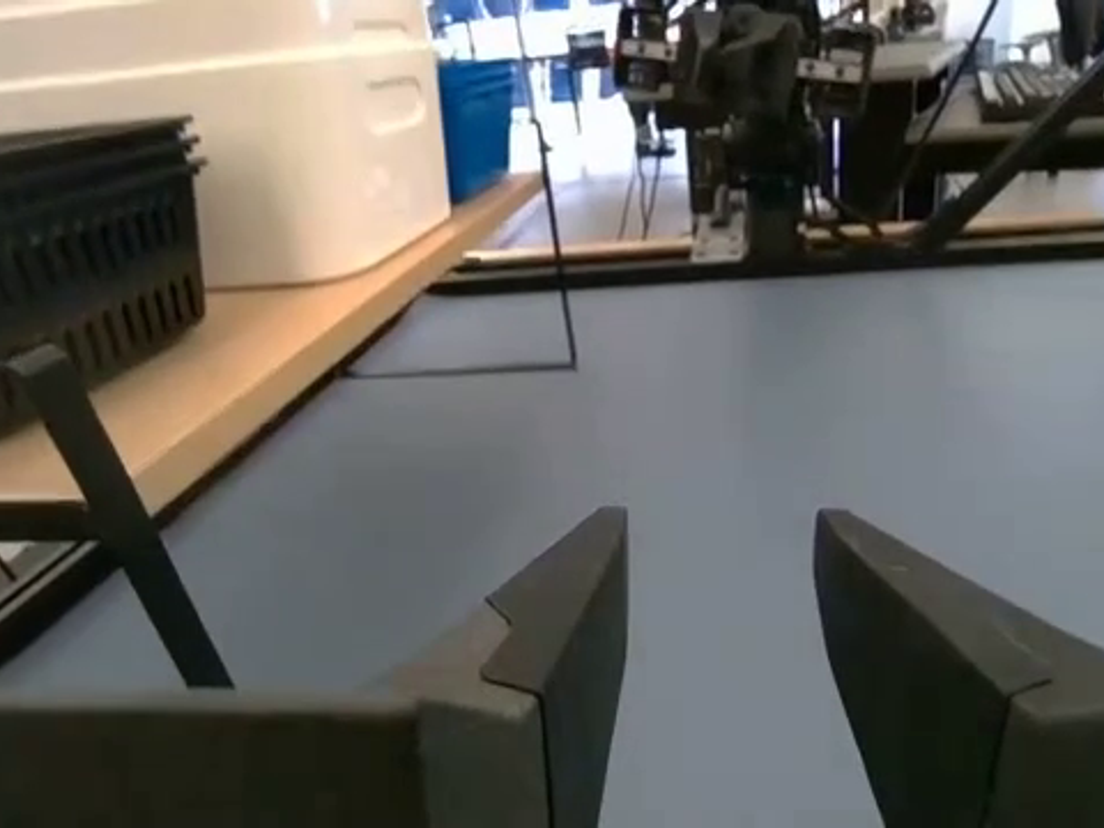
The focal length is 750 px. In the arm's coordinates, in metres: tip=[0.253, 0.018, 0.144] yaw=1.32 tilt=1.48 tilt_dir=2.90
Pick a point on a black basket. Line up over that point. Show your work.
Black basket: pixel (56, 254)
Going straight down, the gripper lands: below the image
Gap right in the image ≈ -0.169 m
Gap up in the image ≈ 0.107 m
Image right, in the arm's axes = (cos(yaw), sin(yaw)) = (cos(1.32), sin(1.32)) = (0.248, 0.969)
Image up, in the arm's axes = (-sin(yaw), cos(yaw)) = (-0.969, 0.248)
Move = gap right × image right + gap up × image up = -0.169 × (0.248, 0.969) + 0.107 × (-0.969, 0.248) = (-0.146, -0.137) m
Goal = tip + move = (0.253, 0.018) + (-0.146, -0.137) = (0.107, -0.119) m
Length of the move = √((-0.146)² + (-0.137)²) = 0.200 m
Lined up before the move (within 0.02 m)? 0.200 ≥ 0.02, so no
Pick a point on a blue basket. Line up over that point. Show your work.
Blue basket: pixel (474, 81)
Going straight down, the gripper lands: below the image
Gap right in the image ≈ -0.114 m
Gap up in the image ≈ 0.403 m
Image right, in the arm's axes = (cos(yaw), sin(yaw)) = (cos(1.32), sin(1.32)) = (0.248, 0.969)
Image up, in the arm's axes = (-sin(yaw), cos(yaw)) = (-0.969, 0.248)
Move = gap right × image right + gap up × image up = -0.114 × (0.248, 0.969) + 0.403 × (-0.969, 0.248) = (-0.419, -0.011) m
Goal = tip + move = (0.253, 0.018) + (-0.419, -0.011) = (-0.166, 0.007) m
Length of the move = √((-0.419)² + (-0.011)²) = 0.419 m
Lined up before the move (within 0.02 m)? 0.419 ≥ 0.02, so no
